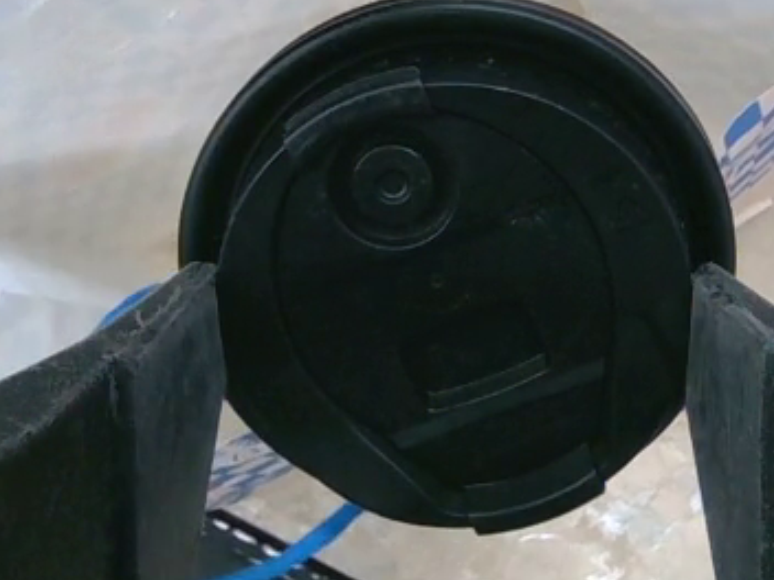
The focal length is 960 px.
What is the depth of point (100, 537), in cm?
9.4
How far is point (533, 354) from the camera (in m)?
0.144
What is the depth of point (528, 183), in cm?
13.7
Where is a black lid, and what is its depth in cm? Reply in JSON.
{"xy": [451, 238], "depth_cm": 13.9}
